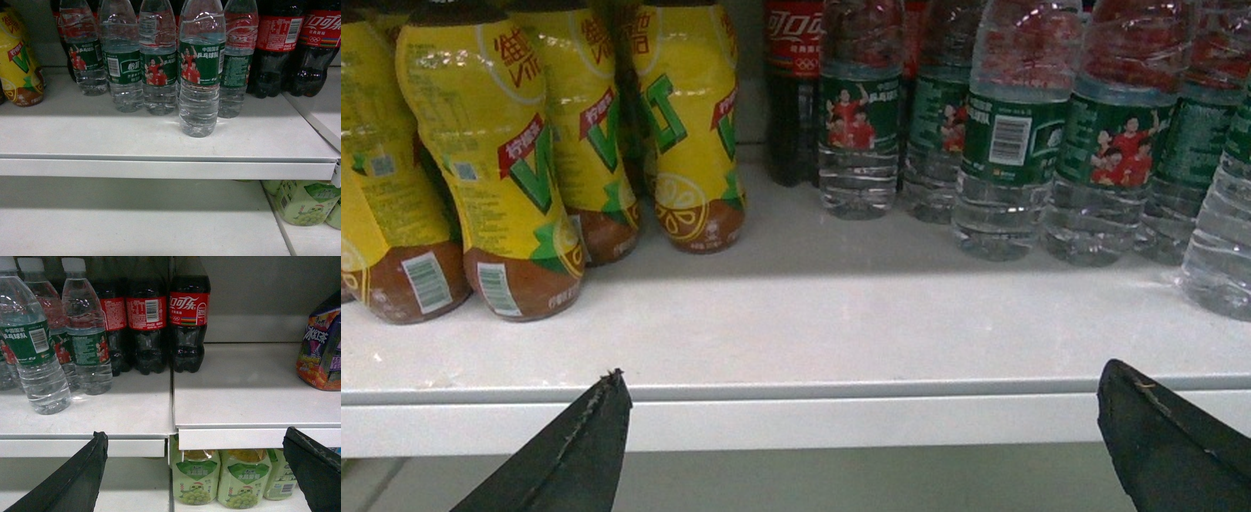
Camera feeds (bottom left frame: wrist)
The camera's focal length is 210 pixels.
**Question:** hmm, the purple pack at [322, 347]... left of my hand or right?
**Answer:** In the photo, the purple pack at [322, 347] is found to the right of the gripper.

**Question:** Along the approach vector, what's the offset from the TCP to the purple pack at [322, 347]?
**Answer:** The purple pack at [322, 347] lies ahead of the gripper tips, along the gripper axis, by 28.6 centimeters.

